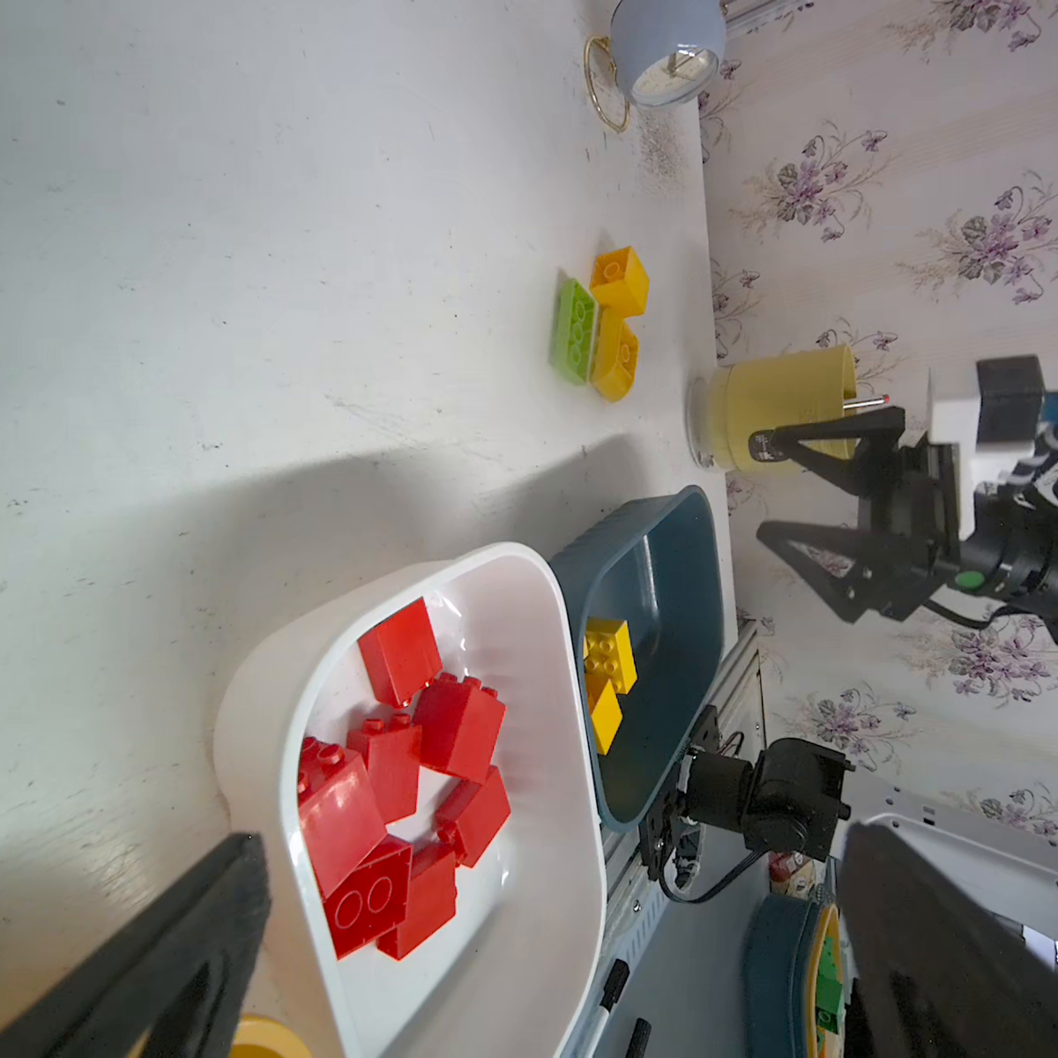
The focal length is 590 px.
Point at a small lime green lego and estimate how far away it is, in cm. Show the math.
Pixel: (575, 314)
Opposite edges: (568, 379), (580, 284)
Apparent span = sqrt((580 - 568)**2 + (379 - 284)**2) = 96 px
True span ~ 6.9 cm
Depth = focal length * true span / apparent span = 590 * 6.9 / 96 = 42.4 cm
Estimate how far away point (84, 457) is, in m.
0.190
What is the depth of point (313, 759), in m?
0.243
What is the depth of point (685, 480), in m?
0.640
